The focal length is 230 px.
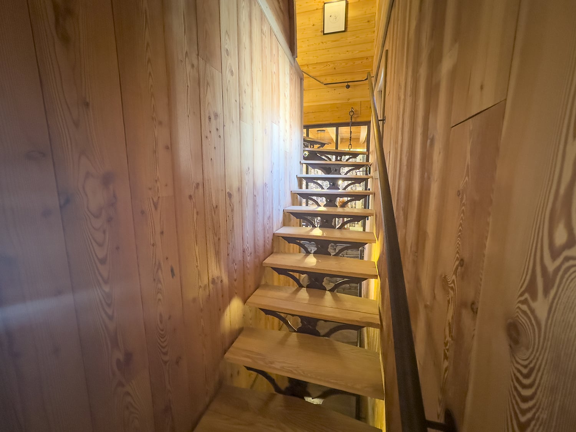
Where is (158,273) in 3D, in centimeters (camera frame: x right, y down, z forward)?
(-52, 23, 92)

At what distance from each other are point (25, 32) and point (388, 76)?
2139 mm

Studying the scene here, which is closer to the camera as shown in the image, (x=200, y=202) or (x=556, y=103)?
(x=556, y=103)

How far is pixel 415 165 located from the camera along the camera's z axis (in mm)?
990

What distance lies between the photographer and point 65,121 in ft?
1.98

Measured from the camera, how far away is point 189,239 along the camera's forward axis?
3.57 ft

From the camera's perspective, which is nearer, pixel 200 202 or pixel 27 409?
pixel 27 409

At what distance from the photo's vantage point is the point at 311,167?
341cm

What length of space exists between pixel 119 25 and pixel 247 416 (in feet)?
5.92

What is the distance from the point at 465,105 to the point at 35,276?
1.11 m

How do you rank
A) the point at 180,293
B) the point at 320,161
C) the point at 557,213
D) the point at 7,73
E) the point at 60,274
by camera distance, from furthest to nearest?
the point at 320,161, the point at 180,293, the point at 60,274, the point at 7,73, the point at 557,213

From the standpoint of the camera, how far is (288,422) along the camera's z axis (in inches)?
48.1

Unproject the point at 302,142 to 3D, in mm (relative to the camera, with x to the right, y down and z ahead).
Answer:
(212, -1082, 3389)

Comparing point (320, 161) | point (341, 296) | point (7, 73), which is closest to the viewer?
point (7, 73)

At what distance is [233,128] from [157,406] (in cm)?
143

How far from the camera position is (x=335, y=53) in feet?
13.2

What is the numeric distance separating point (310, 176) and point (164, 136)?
222 centimetres

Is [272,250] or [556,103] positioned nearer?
[556,103]

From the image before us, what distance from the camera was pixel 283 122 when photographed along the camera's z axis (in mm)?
2467

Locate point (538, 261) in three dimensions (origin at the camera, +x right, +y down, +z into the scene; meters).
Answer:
(0.35, 0.06, 0.32)

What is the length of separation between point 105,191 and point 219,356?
1145 mm

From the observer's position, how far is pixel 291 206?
2.82 meters

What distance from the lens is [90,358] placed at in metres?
0.68
